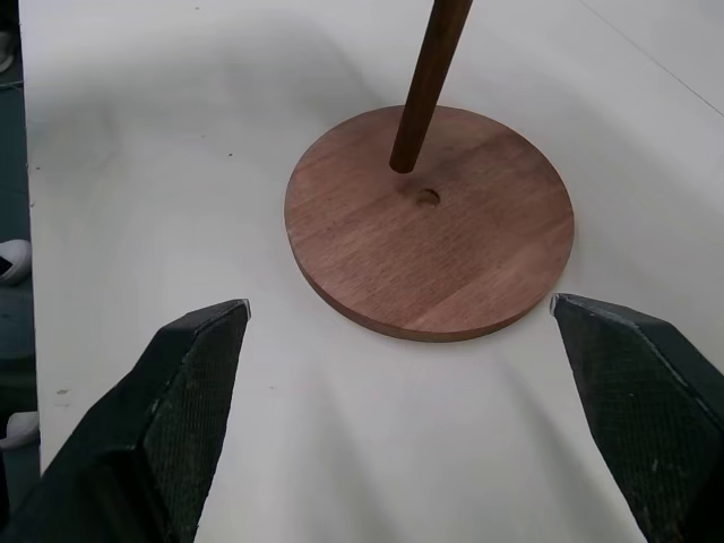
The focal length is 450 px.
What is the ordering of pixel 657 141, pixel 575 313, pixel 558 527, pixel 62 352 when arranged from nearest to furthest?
pixel 575 313, pixel 558 527, pixel 62 352, pixel 657 141

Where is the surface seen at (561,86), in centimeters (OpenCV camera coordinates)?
(13.1, -11.8, 28.5)

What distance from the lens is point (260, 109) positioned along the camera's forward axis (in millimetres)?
267

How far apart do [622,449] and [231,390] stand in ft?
0.236

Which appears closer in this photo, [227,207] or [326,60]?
[227,207]

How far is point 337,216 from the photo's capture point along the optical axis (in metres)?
0.211

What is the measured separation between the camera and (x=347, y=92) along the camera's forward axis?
277 millimetres

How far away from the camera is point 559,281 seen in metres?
0.207

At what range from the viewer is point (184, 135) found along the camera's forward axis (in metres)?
0.256

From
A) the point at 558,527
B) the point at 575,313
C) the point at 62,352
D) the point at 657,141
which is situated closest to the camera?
the point at 575,313

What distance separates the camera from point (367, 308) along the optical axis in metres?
0.187

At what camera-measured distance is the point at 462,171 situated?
0.738ft

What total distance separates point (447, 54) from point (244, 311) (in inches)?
4.44

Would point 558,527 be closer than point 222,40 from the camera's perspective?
Yes

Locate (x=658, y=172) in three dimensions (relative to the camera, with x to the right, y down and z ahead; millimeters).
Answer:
(170, -55, 250)

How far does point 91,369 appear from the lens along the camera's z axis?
0.604 ft

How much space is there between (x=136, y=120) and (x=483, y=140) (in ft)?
0.655

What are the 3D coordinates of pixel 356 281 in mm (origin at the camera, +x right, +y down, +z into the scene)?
(0, 4, 193)

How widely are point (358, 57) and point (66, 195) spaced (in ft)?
0.637

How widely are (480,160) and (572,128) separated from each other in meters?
0.079

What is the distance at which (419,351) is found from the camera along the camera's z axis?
188 millimetres

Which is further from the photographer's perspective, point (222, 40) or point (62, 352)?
point (222, 40)

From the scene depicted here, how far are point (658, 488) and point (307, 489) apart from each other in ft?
0.393
